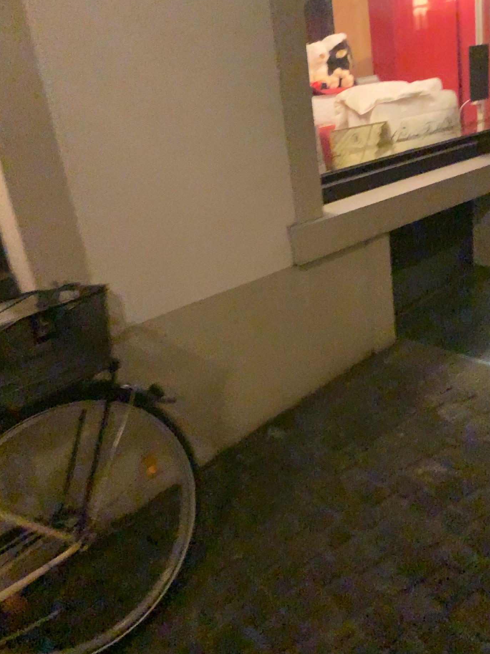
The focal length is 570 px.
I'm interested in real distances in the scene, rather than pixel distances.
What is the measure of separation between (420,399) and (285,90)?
128cm

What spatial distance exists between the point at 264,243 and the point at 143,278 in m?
0.52

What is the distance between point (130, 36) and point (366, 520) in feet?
5.21

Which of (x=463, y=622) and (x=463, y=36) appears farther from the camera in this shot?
(x=463, y=36)

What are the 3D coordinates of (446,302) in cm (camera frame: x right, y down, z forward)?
(106, -13, 300)

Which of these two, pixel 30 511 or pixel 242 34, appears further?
pixel 242 34

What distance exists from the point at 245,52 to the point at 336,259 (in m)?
0.89

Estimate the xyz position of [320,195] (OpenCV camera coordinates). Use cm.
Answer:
(34, -59, 255)

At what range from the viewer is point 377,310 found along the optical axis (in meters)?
2.62

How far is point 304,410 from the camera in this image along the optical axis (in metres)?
2.34

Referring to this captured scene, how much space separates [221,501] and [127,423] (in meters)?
0.42

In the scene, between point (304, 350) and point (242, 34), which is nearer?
point (242, 34)

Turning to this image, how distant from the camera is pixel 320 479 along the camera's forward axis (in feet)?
6.40

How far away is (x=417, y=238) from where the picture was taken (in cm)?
305

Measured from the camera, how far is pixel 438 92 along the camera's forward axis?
11.2 ft

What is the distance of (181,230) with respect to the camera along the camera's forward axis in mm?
1861

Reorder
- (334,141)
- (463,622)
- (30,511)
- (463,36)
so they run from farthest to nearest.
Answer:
1. (463,36)
2. (334,141)
3. (30,511)
4. (463,622)

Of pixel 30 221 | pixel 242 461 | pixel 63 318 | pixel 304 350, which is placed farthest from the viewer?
pixel 304 350

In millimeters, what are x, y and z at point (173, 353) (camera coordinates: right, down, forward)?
(-243, 90, 1936)

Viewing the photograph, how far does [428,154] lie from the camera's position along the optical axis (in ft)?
9.95

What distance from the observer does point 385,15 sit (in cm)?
384

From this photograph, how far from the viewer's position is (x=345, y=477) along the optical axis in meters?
1.94

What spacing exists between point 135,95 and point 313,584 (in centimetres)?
147
